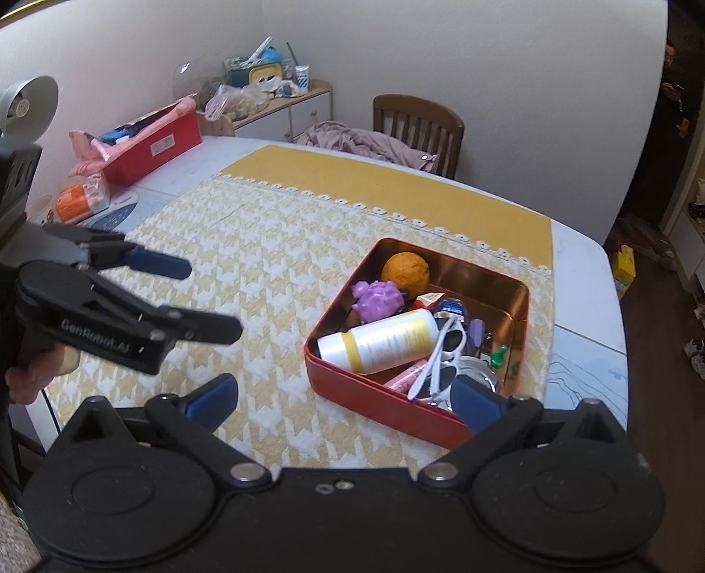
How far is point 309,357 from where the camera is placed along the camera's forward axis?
27.2 centimetres

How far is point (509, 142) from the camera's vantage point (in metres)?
1.032

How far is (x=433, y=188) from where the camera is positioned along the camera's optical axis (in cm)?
58.4

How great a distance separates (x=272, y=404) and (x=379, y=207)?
37.1 cm

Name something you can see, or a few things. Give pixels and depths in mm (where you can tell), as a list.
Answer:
- pink tube (408, 375)
- long red box (154, 141): 687 mm
- open red tin (375, 397): 260 mm
- orange packet (79, 201): 548 mm
- purple spiky toy (379, 300): 324 mm

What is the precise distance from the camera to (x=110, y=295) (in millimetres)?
133

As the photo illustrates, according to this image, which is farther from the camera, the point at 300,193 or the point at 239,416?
the point at 300,193

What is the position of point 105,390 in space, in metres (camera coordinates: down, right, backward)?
(0.105, -0.283, -0.300)

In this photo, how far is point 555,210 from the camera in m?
1.104

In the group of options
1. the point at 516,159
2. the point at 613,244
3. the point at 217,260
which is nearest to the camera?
the point at 217,260

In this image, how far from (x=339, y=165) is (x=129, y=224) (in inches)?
18.05

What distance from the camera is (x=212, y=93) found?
855 mm

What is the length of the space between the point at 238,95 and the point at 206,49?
0.364 metres

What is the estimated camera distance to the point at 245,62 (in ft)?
3.231

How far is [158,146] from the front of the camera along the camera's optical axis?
708 millimetres

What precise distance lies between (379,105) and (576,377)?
1.231 m

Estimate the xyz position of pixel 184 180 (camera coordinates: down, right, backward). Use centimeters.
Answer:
(-28.2, -37.7, -66.1)

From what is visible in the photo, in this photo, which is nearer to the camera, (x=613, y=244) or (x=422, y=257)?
(x=422, y=257)
